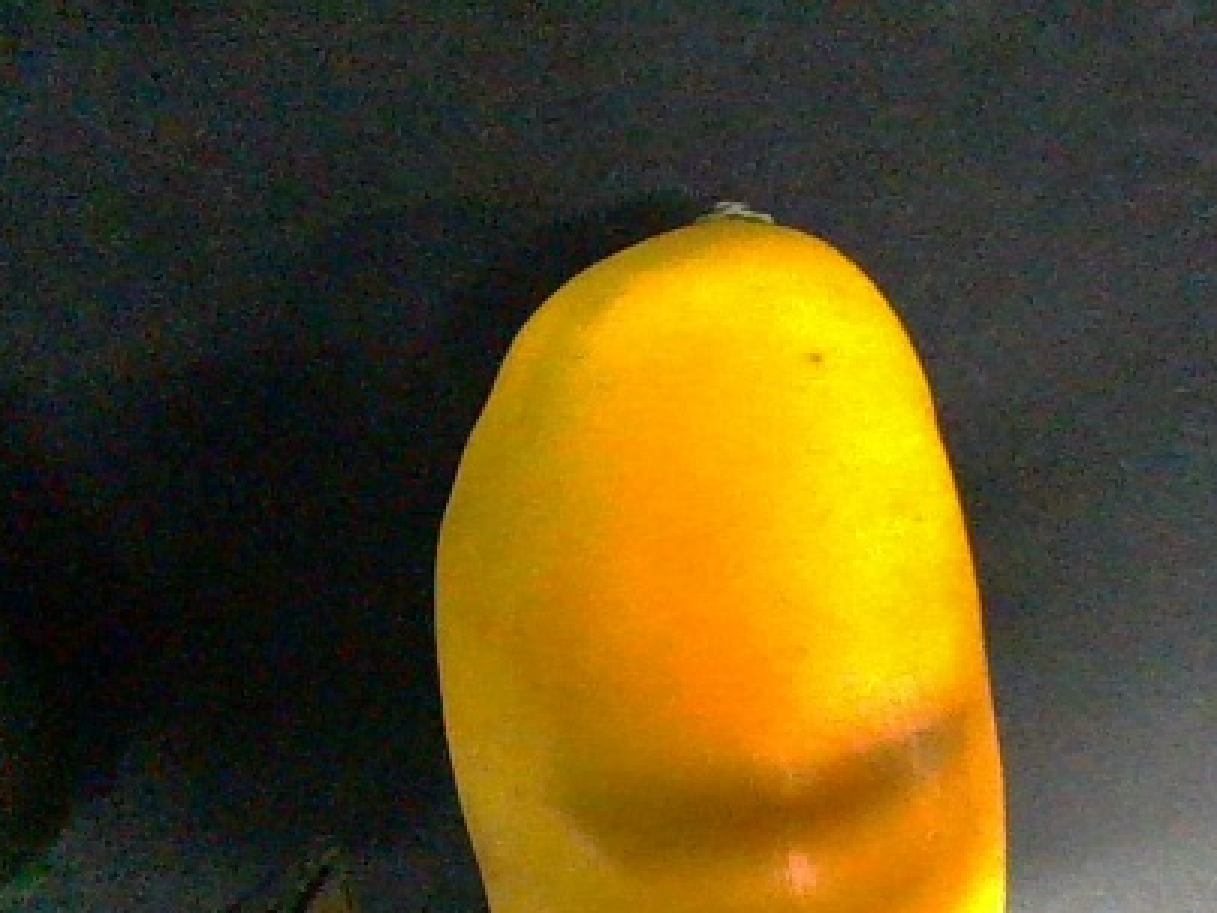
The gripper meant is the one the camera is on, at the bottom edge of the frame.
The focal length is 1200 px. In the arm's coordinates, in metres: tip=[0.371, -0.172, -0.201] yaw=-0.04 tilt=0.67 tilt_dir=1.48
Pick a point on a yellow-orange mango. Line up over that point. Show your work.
Yellow-orange mango: pixel (721, 772)
Going straight down, the gripper lands at: (802, 862)
Error right in the image ≈ -0.008 m
Error up in the image ≈ 0.009 m
Image right, in the arm's axes = (cos(yaw), sin(yaw)) = (cos(-0.04), sin(-0.04)) = (0.999, -0.040)
Image up, in the arm's axes = (-sin(yaw), cos(yaw)) = (0.040, 0.999)
Move = error right × image right + error up × image up = -0.008 × (0.999, -0.040) + 0.009 × (0.040, 0.999) = (-0.008, 0.009) m
New position = tip + move = (0.371, -0.172) + (-0.008, 0.009) = (0.363, -0.163) m
Distance to move = √((-0.008)² + 0.009²) = 0.012 m
Lined up before moving (within 0.02 m)? 0.012 < 0.02, so yes
